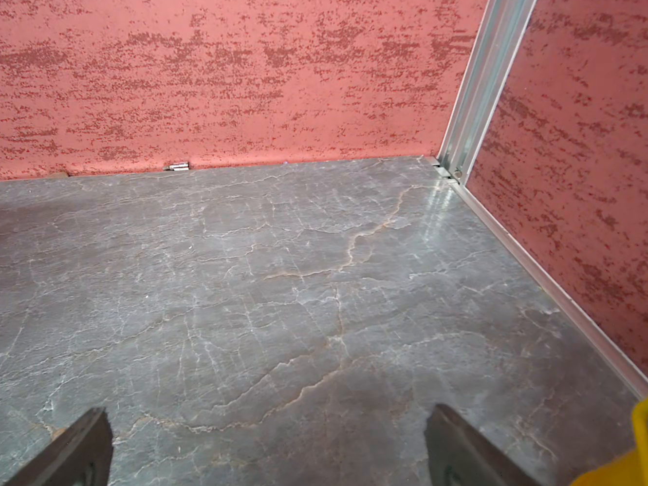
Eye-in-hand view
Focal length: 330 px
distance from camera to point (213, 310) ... 0.248 m
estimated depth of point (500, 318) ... 0.280 m
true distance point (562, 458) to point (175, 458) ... 0.215 m
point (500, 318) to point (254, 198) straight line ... 0.248 m
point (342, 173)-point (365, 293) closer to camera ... Point (365, 293)
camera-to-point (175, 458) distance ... 0.173 m
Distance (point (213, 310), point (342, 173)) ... 0.242 m
